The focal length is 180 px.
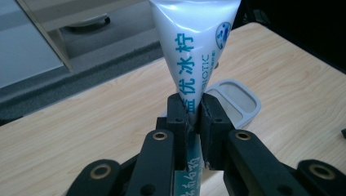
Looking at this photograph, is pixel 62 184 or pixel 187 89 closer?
pixel 187 89

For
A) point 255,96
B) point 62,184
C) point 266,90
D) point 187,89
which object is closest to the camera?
point 187,89

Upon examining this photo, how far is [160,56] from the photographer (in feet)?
4.571

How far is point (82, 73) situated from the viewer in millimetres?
1327

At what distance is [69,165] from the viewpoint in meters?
0.333

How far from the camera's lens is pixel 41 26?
1.087 meters

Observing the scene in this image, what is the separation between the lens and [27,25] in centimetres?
105.4

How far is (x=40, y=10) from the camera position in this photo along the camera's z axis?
1039 millimetres

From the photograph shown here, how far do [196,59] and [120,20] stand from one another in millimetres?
1876

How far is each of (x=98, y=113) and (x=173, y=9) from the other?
0.375m

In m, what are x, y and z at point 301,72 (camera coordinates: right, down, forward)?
(0.317, -0.064, 0.435)

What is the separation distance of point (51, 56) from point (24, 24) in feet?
0.811

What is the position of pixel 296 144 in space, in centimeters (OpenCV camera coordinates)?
(23.2, 8.7, 33.1)

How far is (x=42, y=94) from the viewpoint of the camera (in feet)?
4.108

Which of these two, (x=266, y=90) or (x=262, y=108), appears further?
(x=266, y=90)

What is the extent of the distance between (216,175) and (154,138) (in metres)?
0.276

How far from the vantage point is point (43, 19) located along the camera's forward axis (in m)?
1.076
